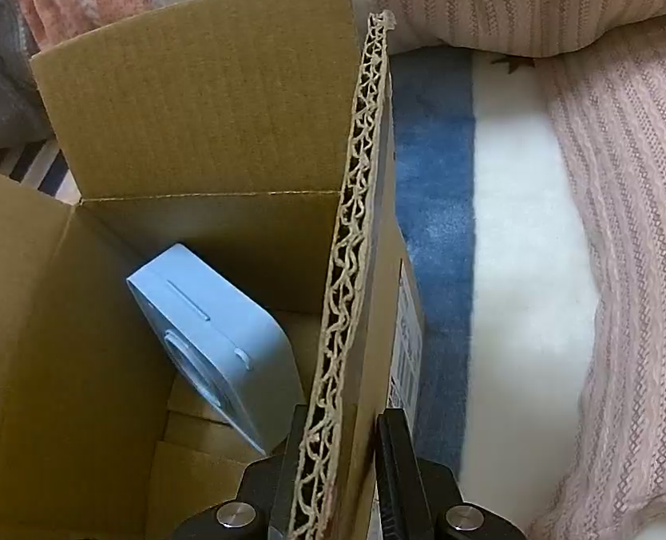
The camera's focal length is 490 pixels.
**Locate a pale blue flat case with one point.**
x=219, y=344

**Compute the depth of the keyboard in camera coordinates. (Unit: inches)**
not found

